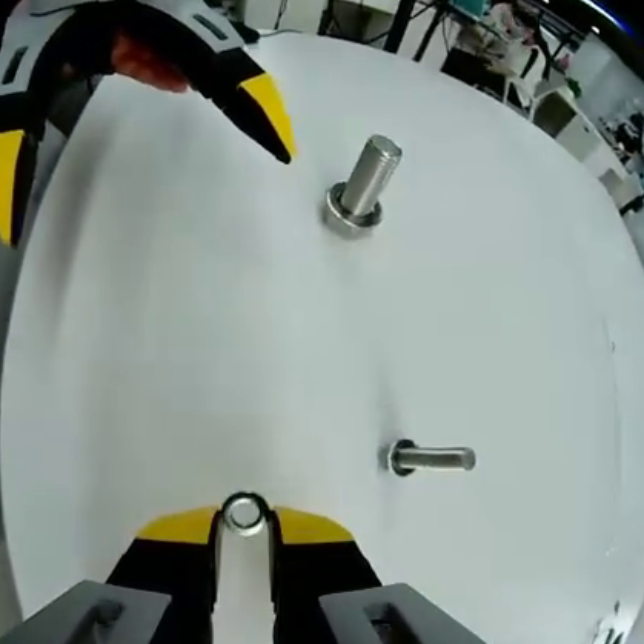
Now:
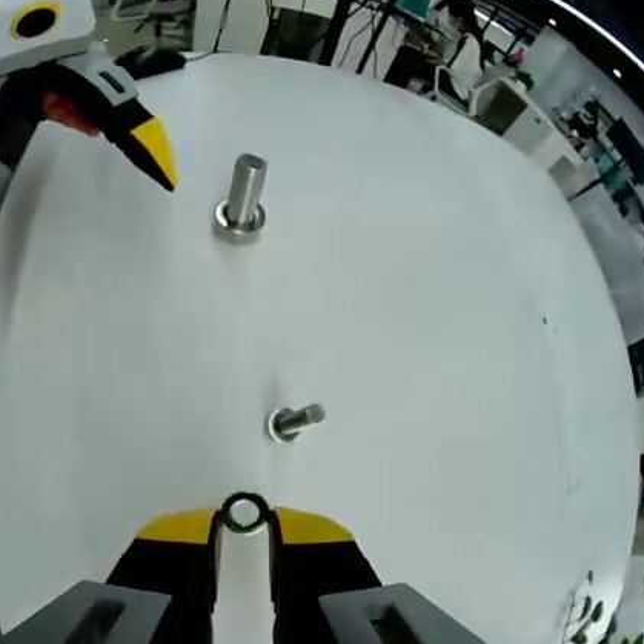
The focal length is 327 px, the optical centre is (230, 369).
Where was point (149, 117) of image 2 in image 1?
[260, 71]
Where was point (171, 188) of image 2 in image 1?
[287, 159]
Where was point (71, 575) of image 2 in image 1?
hidden
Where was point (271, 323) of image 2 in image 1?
[388, 337]
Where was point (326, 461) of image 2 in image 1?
[433, 498]
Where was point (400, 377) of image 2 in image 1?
[503, 405]
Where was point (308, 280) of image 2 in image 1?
[422, 289]
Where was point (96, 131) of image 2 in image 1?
[183, 86]
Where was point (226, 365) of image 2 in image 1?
[340, 384]
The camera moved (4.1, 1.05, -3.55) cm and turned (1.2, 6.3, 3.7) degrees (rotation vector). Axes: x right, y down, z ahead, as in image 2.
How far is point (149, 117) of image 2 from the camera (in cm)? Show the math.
Same point in image 1: (260, 71)
Lens distortion: too large to triangulate
Depth by eye ≈ 15.6 cm
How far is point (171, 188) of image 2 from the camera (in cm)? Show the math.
Same point in image 1: (287, 159)
Lens distortion: too large to triangulate
Depth by eye ≈ 18.2 cm
